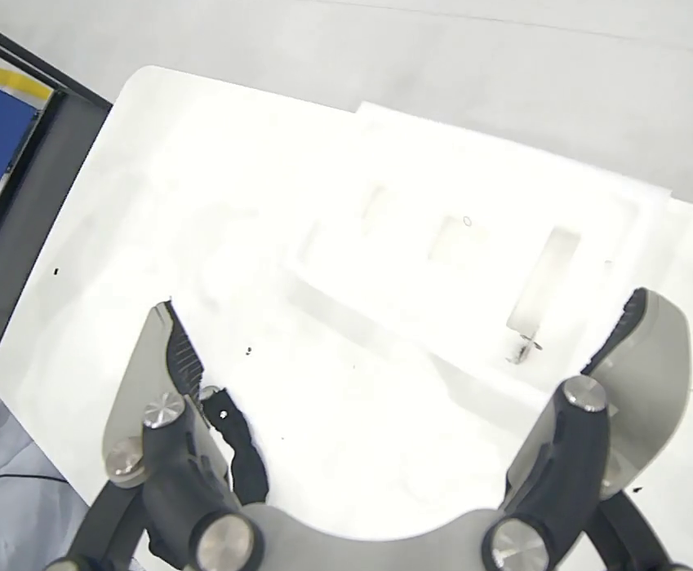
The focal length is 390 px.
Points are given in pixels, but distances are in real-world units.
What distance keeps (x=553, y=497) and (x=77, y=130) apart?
1320 mm

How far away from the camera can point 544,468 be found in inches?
2.62

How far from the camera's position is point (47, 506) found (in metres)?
0.706

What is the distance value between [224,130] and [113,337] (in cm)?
32.2

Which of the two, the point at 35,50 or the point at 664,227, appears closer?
the point at 664,227

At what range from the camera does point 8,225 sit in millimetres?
1123

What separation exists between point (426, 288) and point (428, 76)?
974 mm

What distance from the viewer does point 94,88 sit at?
1.791m

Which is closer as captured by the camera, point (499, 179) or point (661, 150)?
point (499, 179)

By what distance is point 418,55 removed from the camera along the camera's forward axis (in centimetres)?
112.0

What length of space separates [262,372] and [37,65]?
2.993 ft

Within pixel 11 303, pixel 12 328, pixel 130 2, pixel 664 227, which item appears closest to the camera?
pixel 664 227

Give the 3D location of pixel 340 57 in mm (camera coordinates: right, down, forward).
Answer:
(-27, -738, 1238)

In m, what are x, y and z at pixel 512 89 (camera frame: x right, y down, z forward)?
(0.436, -0.528, 0.981)

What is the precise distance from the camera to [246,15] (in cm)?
146.1

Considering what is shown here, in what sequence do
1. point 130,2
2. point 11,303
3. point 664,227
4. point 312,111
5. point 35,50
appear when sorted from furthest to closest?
point 35,50, point 130,2, point 11,303, point 312,111, point 664,227

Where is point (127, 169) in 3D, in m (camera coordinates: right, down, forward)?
(-0.333, -0.177, 0.611)

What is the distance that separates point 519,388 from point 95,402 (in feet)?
1.789

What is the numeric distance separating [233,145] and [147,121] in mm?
187

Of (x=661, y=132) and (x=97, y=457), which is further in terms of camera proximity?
(x=661, y=132)

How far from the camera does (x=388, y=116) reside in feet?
1.277

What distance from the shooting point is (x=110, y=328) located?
0.568 meters

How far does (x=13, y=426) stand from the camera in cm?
73.9
